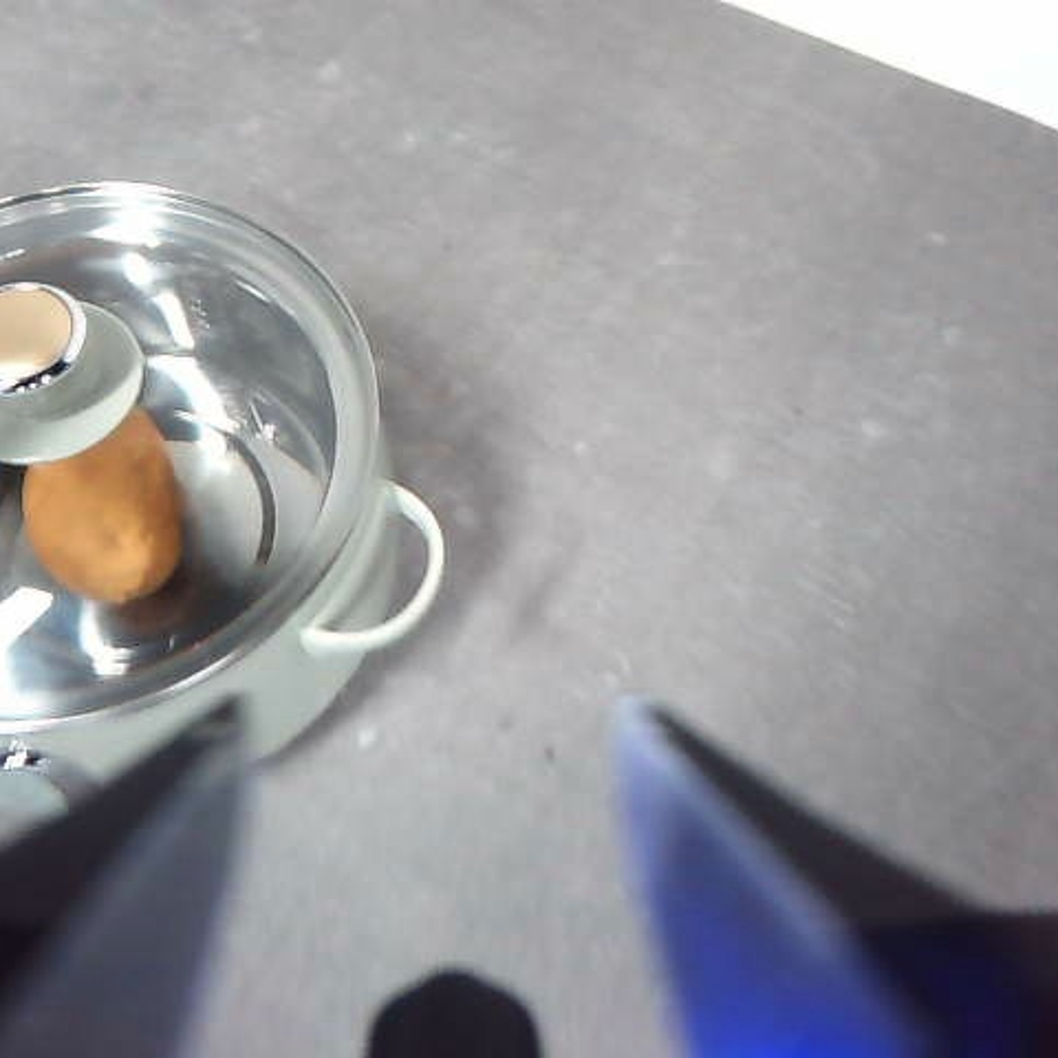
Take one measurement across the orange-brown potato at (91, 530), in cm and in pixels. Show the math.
Actual size ≈ 6.4 cm
Opposite edges: (38, 560), (177, 483)
Size in pixels = sqrt((177 - 38)^2 + (560 - 483)^2) = 159 px
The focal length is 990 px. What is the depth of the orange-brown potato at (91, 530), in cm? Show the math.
Distance = focal length * actual size / size in pixels = 990 * 6.4 / 159 = 39.8 cm
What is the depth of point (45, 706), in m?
0.338
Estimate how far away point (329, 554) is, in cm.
36.5
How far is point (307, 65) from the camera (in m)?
0.666
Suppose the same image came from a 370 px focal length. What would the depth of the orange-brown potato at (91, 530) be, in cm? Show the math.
Distance = focal length * actual size / size in pixels = 370 * 6.4 / 159 = 14.9 cm
